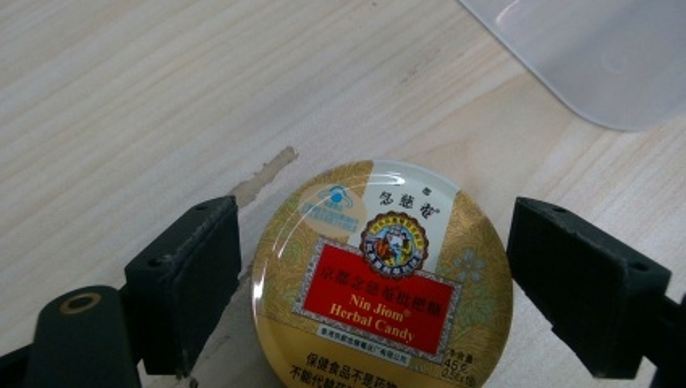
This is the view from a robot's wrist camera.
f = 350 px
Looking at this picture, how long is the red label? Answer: 36 millimetres
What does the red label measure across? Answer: 14 millimetres
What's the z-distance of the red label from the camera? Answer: 91 millimetres
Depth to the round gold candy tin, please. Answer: 92 millimetres
